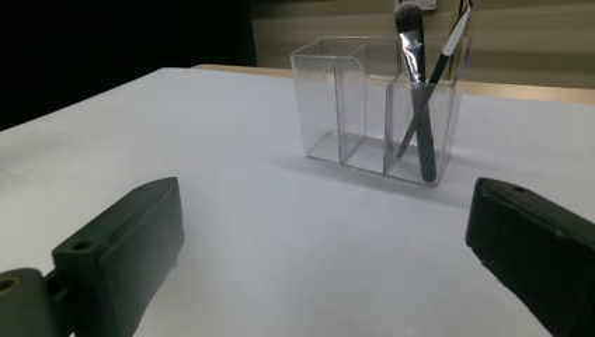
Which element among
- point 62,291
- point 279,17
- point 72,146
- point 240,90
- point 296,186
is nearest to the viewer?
point 62,291

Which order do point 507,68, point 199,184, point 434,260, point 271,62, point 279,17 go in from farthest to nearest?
point 271,62 > point 279,17 > point 507,68 > point 199,184 > point 434,260

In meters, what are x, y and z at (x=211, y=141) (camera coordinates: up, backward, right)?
(0.031, -0.360, -0.101)

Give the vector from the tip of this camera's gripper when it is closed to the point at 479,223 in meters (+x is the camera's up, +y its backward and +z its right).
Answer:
(-0.009, 0.028, 0.042)

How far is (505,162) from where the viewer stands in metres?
0.258

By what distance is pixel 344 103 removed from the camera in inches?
9.60

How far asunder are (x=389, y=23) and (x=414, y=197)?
53.86 inches

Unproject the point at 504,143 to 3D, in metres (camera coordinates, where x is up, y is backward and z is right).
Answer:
(0.022, -0.281, 0.193)

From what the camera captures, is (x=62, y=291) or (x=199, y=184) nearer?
(x=62, y=291)

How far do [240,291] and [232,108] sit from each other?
29.7 centimetres

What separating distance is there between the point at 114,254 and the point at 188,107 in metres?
0.433

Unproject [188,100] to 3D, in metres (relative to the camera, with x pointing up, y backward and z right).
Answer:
(0.107, -0.484, -0.172)

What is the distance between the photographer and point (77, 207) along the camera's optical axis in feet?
0.936

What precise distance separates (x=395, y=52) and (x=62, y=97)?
962 mm

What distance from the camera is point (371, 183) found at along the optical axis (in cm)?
25.8

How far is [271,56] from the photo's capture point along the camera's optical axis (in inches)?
70.24

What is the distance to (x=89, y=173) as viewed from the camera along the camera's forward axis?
0.335 meters

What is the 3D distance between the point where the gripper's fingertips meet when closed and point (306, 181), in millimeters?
159

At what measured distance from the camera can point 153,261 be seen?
0.244 feet

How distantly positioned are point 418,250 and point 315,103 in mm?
142

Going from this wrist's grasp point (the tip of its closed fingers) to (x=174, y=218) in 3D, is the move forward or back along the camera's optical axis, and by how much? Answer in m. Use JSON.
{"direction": "back", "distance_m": 0.028}

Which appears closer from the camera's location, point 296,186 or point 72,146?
point 296,186

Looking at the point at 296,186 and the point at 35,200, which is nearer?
the point at 296,186

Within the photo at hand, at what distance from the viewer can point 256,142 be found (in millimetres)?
343

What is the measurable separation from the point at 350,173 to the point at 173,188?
20.6 centimetres

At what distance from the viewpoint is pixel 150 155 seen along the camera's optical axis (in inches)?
13.82

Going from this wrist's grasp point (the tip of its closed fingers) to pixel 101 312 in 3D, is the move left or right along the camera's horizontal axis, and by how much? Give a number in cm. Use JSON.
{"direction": "left", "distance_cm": 4.7}
